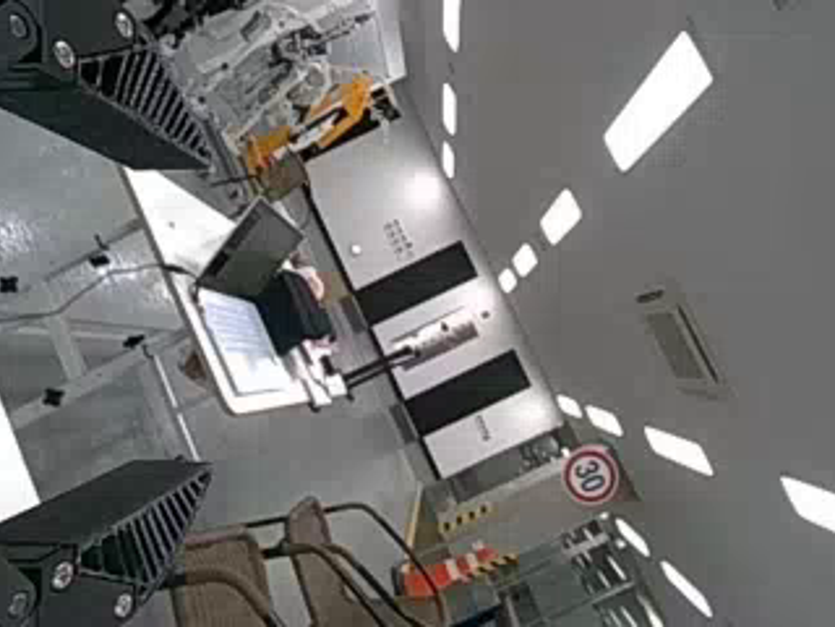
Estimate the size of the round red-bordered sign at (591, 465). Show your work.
True size ≈ 47.2 cm
Endpoints: (591, 445), (591, 502)
Apparent size = 502 − 445 = 57 px
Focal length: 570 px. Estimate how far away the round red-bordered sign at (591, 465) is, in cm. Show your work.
Distance = focal length × true size / apparent size = 570 × 47.2 / 57 = 472.0 cm
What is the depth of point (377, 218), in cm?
904.9
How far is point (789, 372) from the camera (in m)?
3.052
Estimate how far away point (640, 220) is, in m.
3.968
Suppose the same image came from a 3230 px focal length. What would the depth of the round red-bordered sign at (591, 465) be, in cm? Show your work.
Distance = focal length × true size / apparent size = 3230 × 47.2 / 57 = 2674.7 cm
